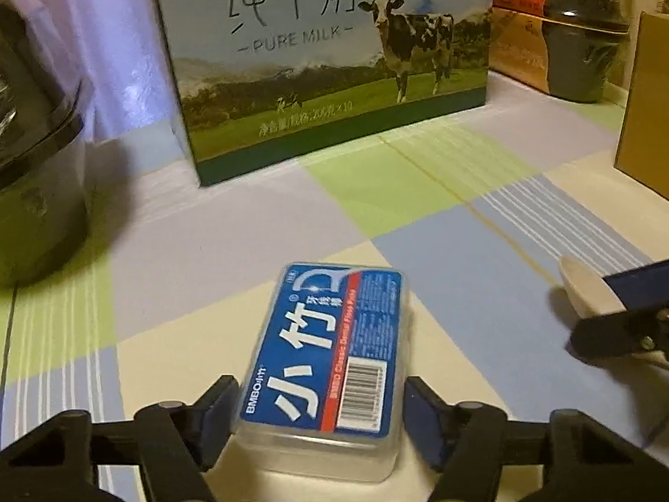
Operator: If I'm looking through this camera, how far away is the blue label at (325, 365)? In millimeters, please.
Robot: 143 mm
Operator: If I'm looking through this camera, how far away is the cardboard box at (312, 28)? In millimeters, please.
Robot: 264 mm
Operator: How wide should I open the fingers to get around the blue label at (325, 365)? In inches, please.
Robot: 2 in
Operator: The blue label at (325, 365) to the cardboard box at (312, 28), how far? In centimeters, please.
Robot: 23 cm
